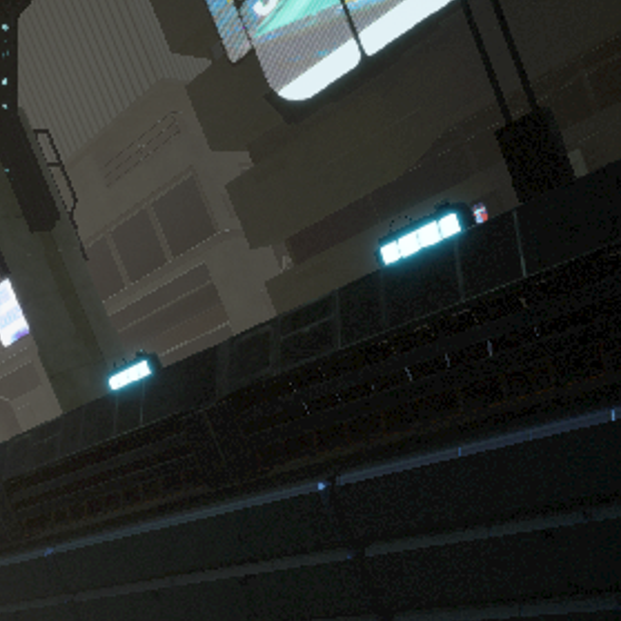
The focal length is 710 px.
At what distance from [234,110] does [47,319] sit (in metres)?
8.80

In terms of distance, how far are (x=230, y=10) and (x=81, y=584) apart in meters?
15.5

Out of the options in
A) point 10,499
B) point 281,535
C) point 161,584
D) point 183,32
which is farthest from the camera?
point 183,32

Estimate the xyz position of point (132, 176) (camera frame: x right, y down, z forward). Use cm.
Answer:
(-710, -515, 2847)

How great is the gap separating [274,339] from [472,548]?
12.2 ft

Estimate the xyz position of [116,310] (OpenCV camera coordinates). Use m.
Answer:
(-8.33, 0.00, 30.02)

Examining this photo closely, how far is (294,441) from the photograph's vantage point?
385 inches

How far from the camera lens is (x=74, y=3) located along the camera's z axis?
28.5 m

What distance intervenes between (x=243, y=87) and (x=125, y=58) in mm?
9426

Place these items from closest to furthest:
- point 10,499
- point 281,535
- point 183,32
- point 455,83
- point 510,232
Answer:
point 510,232 < point 281,535 < point 10,499 < point 455,83 < point 183,32

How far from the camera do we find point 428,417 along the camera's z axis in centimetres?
868

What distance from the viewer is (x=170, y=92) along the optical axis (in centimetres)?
2758

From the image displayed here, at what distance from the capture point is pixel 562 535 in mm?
7577

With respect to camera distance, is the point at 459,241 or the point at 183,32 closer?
the point at 459,241

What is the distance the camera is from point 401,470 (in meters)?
8.28

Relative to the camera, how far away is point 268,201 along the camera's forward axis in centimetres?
2085

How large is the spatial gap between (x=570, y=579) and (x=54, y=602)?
8831mm

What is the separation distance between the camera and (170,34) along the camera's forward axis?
21475mm

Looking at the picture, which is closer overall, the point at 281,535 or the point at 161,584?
the point at 281,535

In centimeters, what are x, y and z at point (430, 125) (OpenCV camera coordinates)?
(263, -418, 1861)

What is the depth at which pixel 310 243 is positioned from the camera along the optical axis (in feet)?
72.1

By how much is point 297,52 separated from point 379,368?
12875 mm

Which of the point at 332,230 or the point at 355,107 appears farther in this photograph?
the point at 332,230
